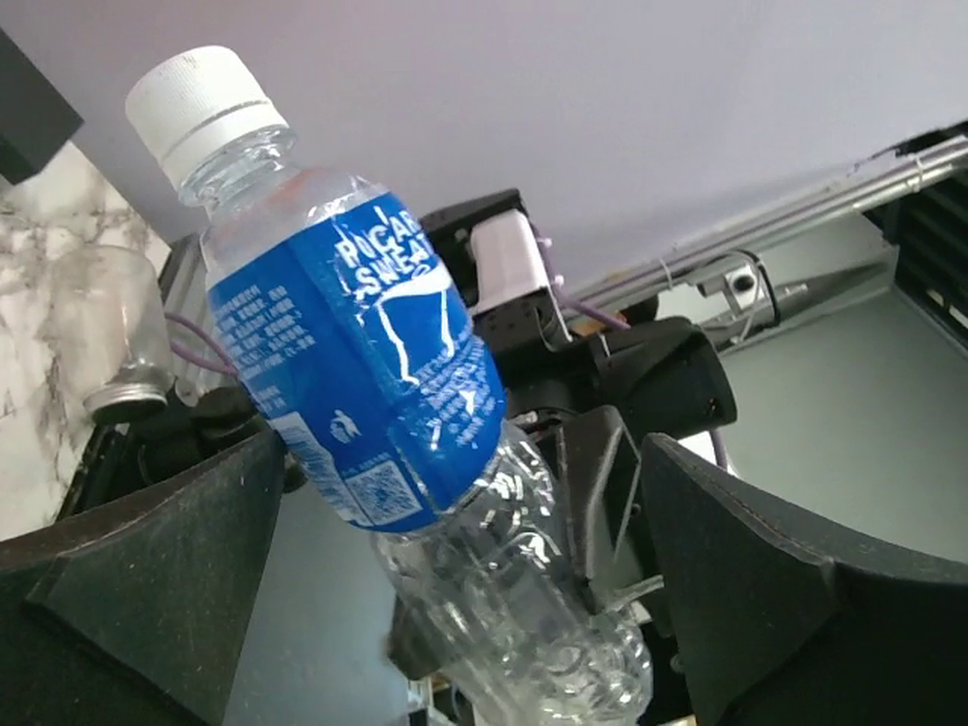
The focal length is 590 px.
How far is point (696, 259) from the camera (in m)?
0.774
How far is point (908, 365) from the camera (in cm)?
302.1
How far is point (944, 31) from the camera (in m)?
0.639
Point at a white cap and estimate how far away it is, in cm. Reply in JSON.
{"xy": [197, 102], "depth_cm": 13.1}
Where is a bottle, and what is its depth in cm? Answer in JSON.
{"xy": [344, 328], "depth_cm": 12.5}
